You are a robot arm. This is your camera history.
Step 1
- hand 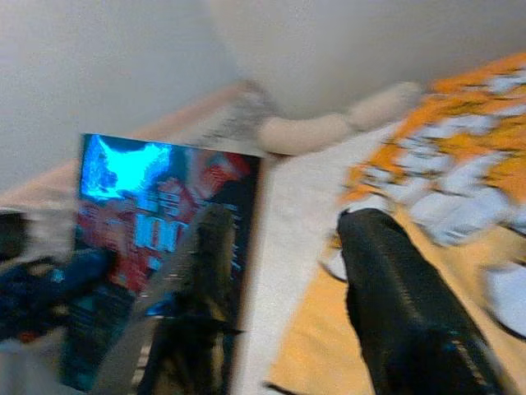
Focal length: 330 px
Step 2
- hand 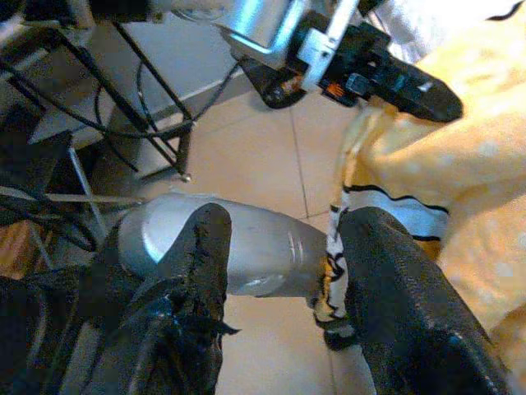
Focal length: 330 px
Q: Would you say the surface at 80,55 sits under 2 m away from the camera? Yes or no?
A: yes
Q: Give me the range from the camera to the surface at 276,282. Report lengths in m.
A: 0.321
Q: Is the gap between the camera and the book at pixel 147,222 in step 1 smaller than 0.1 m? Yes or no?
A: no
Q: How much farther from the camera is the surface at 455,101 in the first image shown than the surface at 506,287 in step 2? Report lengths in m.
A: 0.758
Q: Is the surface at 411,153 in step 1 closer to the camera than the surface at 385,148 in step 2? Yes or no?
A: no
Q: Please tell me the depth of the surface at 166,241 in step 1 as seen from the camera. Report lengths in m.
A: 0.224
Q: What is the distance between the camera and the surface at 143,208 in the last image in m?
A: 0.301
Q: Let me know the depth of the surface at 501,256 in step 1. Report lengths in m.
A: 0.384
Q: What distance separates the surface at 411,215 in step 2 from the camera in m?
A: 0.300
